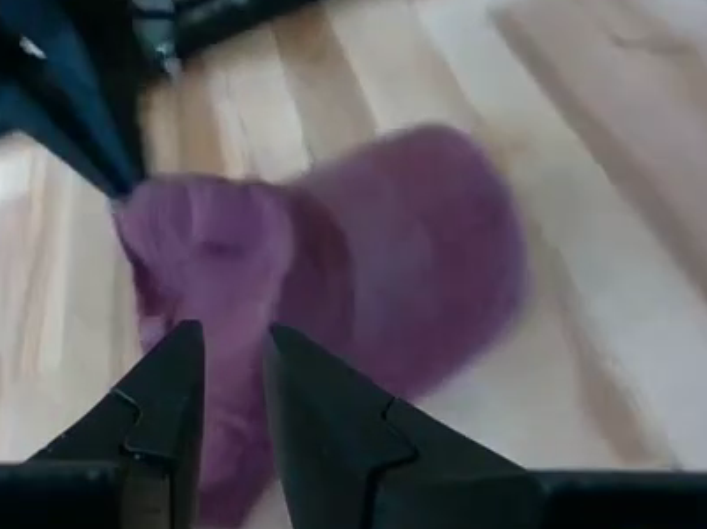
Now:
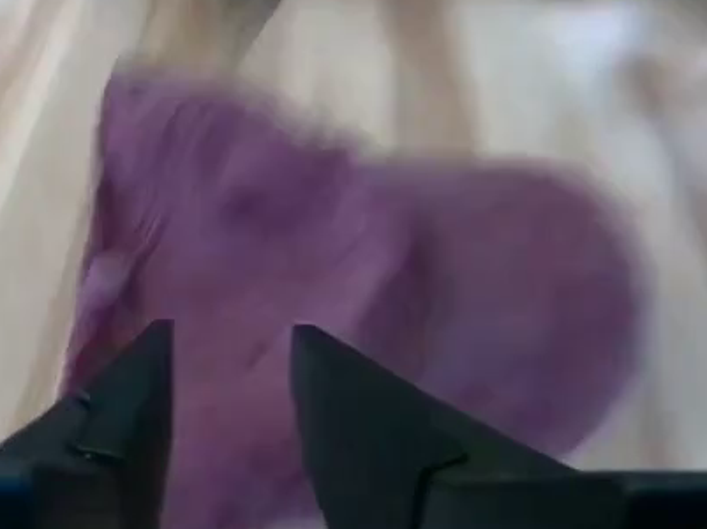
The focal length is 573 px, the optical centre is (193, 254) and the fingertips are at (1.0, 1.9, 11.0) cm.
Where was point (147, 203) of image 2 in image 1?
[161, 272]
